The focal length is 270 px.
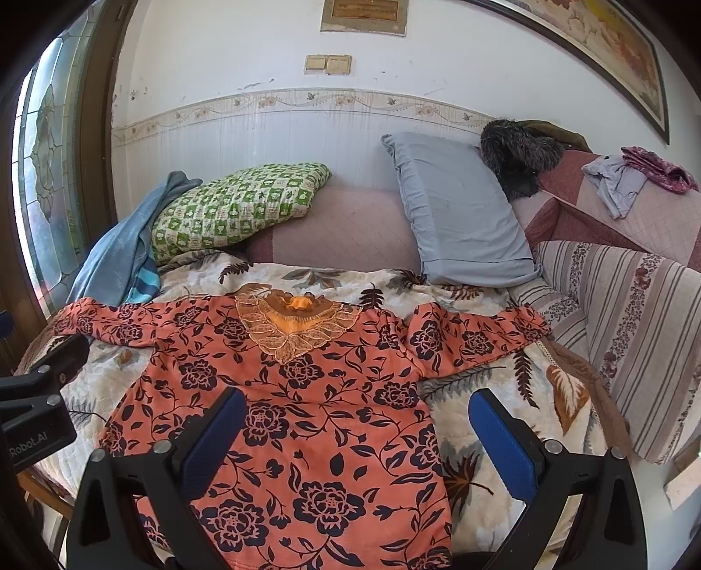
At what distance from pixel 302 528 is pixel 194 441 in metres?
0.25

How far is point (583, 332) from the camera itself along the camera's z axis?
50.5cm

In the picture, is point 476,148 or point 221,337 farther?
point 476,148

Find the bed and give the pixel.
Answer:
(467, 420)

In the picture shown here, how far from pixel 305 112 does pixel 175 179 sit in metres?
0.53

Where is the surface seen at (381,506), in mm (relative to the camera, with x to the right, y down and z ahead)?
(31, 229, 251)

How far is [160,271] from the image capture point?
0.63 metres

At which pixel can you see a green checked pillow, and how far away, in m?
(236,206), 0.655 m

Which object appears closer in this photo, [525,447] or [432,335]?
[525,447]

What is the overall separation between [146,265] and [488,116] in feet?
4.31

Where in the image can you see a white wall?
[245, 66]

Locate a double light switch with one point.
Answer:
[327,64]

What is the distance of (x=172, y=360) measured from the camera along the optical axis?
38.9 centimetres

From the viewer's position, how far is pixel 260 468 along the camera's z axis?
276mm

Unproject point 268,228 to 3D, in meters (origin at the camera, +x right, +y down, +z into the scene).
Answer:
(-0.257, -0.240, 0.749)

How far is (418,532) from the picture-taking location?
22.4 cm

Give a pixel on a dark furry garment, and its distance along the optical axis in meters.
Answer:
(517,154), 0.701 meters

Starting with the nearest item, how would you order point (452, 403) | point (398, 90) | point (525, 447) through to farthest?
point (525, 447), point (452, 403), point (398, 90)

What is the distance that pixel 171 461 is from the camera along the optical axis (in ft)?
0.19

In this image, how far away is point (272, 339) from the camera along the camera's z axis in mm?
494

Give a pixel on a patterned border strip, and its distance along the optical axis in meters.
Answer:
(306, 102), 0.786 meters

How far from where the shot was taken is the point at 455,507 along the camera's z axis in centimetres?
25.3

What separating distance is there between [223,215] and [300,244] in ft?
0.81
